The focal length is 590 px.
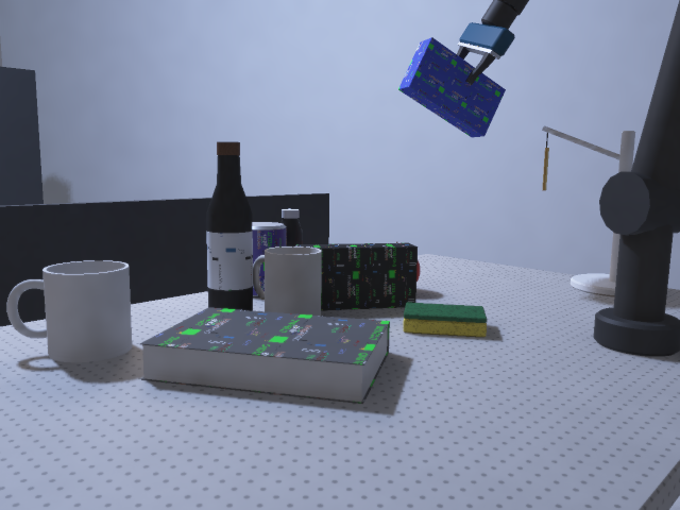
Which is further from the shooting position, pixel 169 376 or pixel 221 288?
pixel 221 288

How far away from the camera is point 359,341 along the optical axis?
0.577m

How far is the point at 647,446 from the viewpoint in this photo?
1.465ft

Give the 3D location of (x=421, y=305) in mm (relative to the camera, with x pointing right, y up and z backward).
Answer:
(106, -66, -776)

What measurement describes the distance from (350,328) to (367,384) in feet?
0.293

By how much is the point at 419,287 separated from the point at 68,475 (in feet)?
2.272

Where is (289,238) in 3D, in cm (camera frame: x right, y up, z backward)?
(-8.3, 2.7, -98.0)

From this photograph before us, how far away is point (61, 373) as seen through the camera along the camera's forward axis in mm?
580

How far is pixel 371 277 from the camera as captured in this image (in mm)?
845

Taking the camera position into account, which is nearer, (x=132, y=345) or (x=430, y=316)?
(x=132, y=345)

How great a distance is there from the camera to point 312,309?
0.765 meters

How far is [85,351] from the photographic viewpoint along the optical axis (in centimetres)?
61.1

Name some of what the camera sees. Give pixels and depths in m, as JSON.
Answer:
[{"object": "bottle", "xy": [230, 235], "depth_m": 0.765}, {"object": "sponge", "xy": [445, 320], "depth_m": 0.723}, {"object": "mug", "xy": [290, 279], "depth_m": 0.746}]

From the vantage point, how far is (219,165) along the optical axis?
2.524 feet

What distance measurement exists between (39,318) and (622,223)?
3.201ft

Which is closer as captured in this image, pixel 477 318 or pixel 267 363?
pixel 267 363

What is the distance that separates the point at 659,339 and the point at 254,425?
0.456m

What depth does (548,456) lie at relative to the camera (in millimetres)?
430
